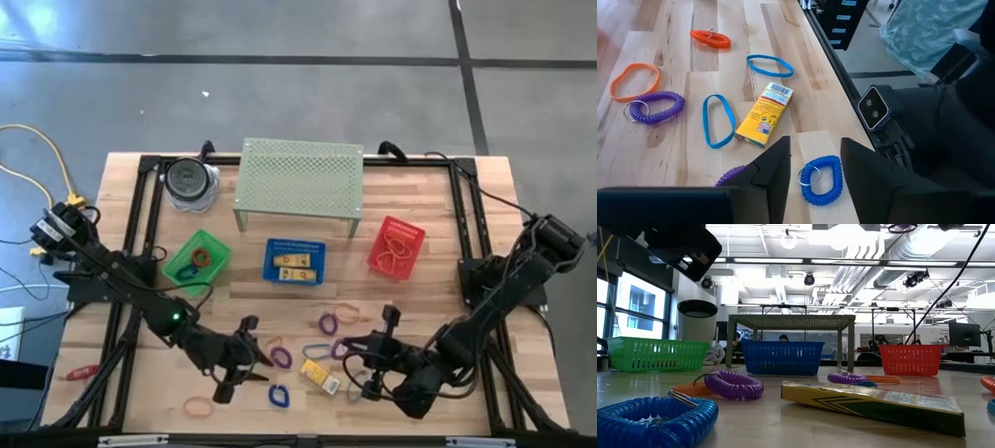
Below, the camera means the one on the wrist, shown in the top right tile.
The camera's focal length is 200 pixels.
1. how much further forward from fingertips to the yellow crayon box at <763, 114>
roughly 5.2in
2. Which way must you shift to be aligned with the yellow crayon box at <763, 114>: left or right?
left
